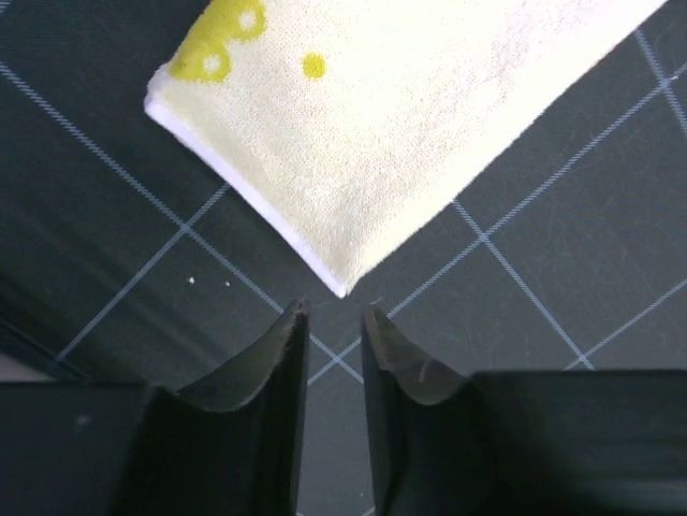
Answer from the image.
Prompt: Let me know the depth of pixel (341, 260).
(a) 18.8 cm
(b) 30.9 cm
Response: (a)

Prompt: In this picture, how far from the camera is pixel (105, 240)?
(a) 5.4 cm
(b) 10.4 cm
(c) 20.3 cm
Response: (c)

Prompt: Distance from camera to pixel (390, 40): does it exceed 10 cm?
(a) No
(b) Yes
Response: (b)

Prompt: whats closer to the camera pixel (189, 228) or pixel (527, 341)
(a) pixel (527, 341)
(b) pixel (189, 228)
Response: (b)

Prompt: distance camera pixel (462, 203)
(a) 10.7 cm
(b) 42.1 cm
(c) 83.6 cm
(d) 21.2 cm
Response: (d)

